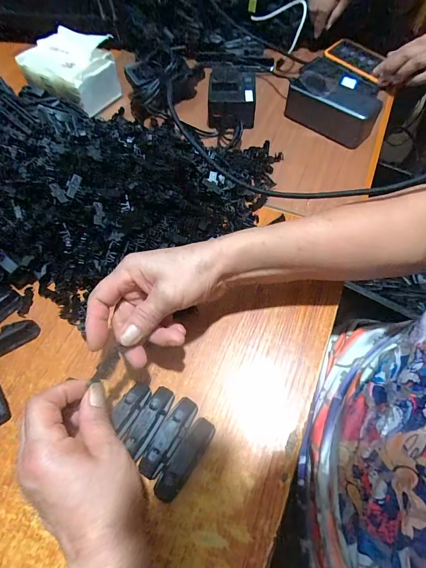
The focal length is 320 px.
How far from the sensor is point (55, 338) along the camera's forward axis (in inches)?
14.10

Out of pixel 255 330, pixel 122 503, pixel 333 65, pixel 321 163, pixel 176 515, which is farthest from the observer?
pixel 333 65

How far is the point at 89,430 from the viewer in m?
0.243

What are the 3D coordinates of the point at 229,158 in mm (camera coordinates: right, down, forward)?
(23, -172, 440)

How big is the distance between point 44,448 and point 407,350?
0.934 feet

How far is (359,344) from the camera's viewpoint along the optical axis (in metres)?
0.406

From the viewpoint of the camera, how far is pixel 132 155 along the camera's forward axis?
1.157 ft

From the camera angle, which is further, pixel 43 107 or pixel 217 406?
pixel 43 107

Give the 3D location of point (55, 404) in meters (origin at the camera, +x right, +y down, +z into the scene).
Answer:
(-0.119, 0.091, 0.241)

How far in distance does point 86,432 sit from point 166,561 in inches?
5.02

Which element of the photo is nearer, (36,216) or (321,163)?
(36,216)

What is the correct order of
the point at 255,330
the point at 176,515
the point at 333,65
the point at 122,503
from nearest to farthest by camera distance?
1. the point at 122,503
2. the point at 176,515
3. the point at 255,330
4. the point at 333,65

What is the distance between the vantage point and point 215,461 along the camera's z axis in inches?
11.62

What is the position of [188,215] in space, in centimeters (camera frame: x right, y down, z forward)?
(-2.9, -8.2, 38.1)

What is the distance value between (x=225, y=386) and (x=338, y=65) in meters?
0.571

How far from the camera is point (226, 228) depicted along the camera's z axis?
15.67 inches

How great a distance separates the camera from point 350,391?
356mm

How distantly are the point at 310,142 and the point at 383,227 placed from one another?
0.850 ft

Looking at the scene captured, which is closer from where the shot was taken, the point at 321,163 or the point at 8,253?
the point at 8,253

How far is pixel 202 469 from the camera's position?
292mm

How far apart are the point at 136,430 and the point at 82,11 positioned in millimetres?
756

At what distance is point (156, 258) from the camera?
0.905 ft

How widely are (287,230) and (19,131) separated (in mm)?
381
